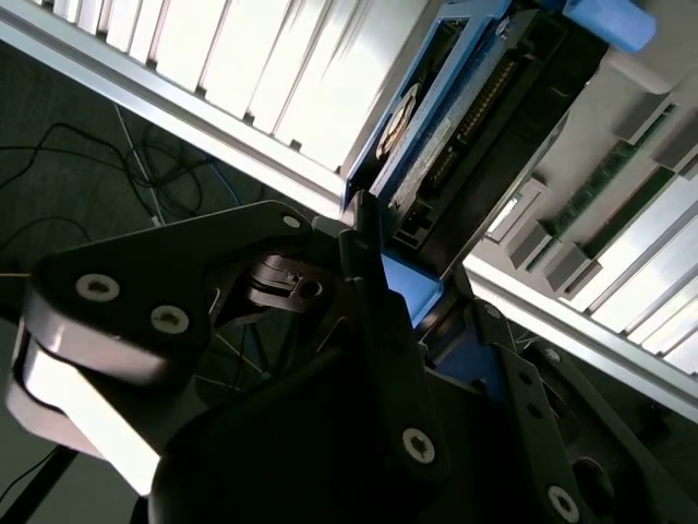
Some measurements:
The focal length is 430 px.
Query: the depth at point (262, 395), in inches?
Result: 2.8 in
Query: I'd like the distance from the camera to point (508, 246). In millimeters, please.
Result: 331 mm
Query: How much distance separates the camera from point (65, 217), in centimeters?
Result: 135.7 cm
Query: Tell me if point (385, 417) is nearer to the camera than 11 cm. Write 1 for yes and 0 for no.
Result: 1
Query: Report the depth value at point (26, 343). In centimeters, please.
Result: 7.3 cm
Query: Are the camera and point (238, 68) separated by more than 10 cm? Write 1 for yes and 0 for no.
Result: 1
